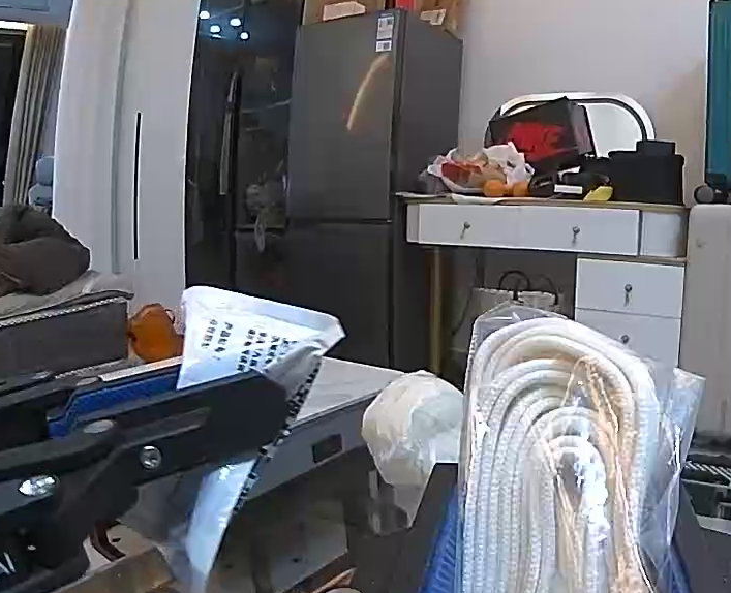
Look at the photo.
* **the surface at (378,221) range from camera:** 7.3 ft
* **the surface at (143,215) vs the surface at (305,110) nearer:** The surface at (305,110)
* **less depth (the surface at (238,82) vs the surface at (112,323)):** The surface at (112,323)
* **Distance (the surface at (51,14), the surface at (378,221)):** 9.8 ft
